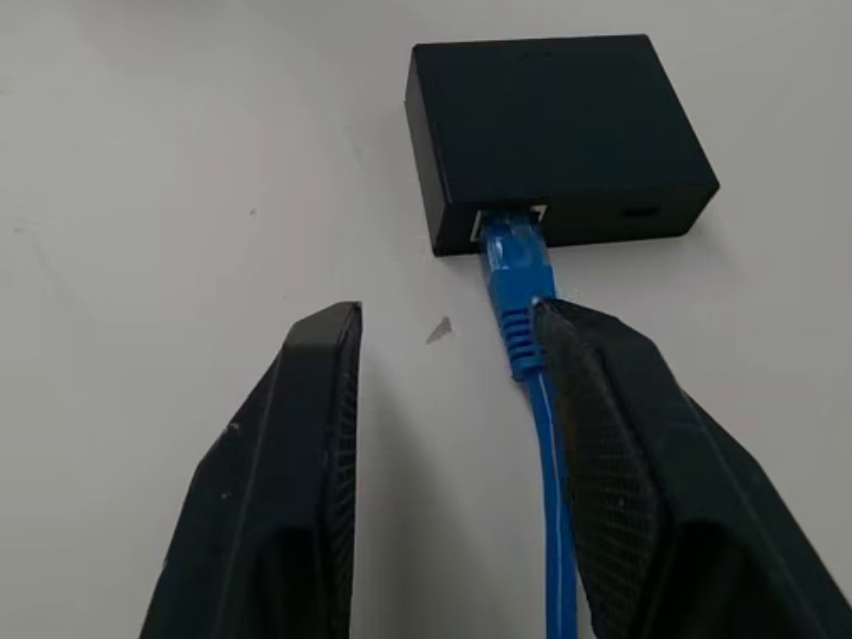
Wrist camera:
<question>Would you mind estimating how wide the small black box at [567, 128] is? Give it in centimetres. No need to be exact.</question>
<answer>6cm.</answer>
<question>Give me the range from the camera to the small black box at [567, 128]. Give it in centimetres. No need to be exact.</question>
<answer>13cm.</answer>
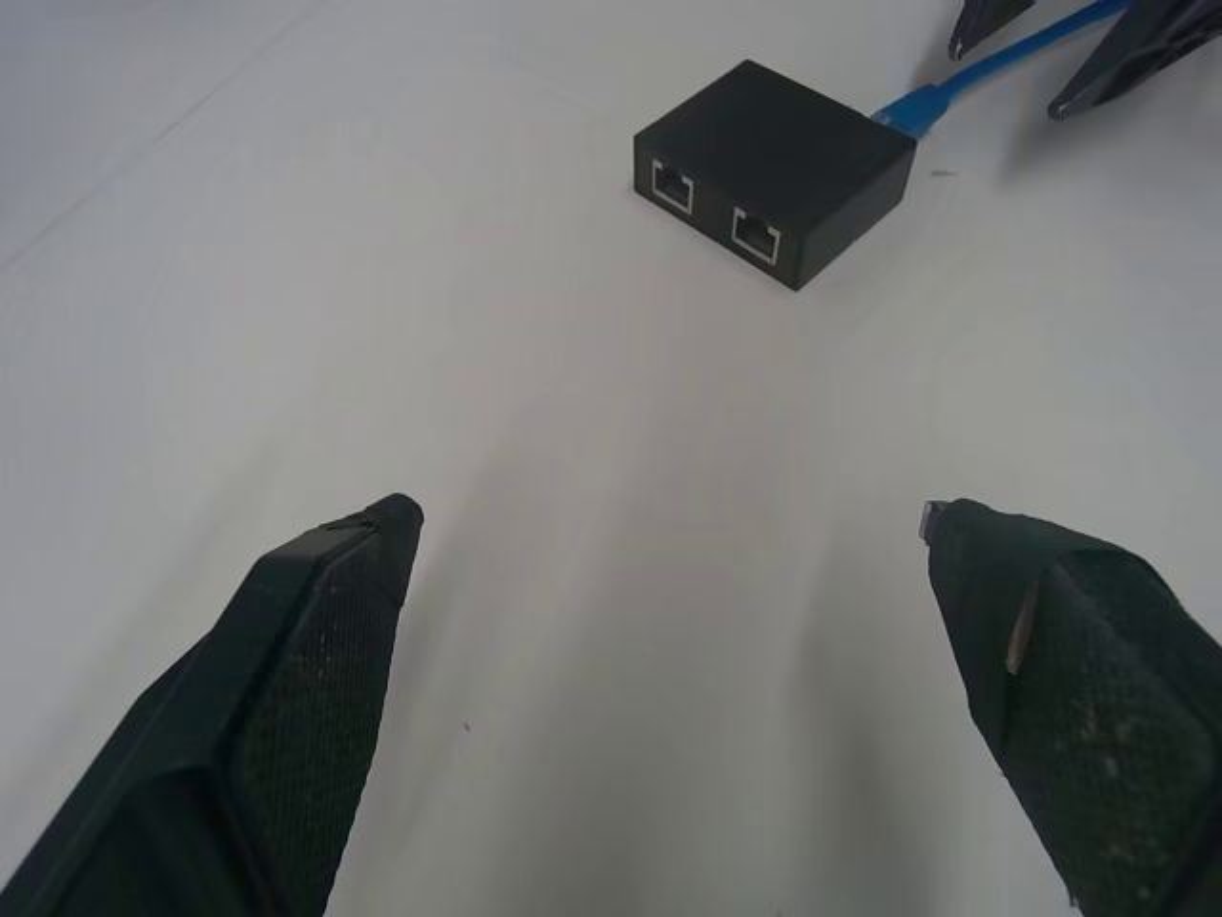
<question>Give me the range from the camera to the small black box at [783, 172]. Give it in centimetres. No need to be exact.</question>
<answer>18cm.</answer>
